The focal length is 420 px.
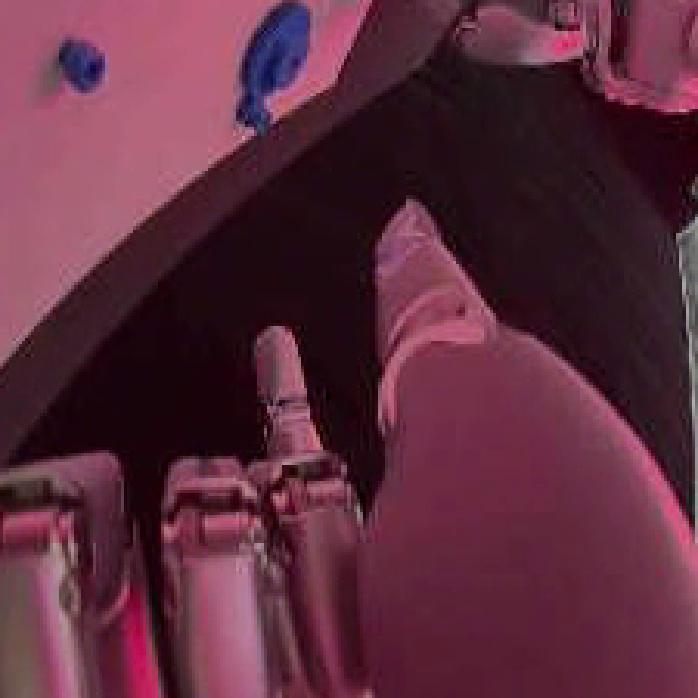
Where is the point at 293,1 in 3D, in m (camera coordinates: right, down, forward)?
(-0.042, -0.190, 0.254)

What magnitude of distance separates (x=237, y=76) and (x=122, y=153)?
96mm

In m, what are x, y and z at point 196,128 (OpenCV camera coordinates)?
(-0.104, -0.121, 0.265)

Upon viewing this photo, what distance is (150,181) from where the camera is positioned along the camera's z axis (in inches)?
10.02

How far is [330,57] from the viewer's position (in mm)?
377

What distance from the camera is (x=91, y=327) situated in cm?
30.1

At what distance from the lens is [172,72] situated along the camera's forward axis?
0.205 m

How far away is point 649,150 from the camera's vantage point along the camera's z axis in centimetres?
207.6

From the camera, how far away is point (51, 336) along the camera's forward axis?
252mm

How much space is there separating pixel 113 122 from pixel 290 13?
0.131 metres

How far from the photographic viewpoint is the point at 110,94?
0.173 metres

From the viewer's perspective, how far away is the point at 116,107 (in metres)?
0.183

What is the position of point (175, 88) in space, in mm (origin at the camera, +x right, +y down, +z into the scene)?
(-100, -120, 216)

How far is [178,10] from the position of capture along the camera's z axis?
0.579 feet

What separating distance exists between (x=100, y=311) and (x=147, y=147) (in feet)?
0.420
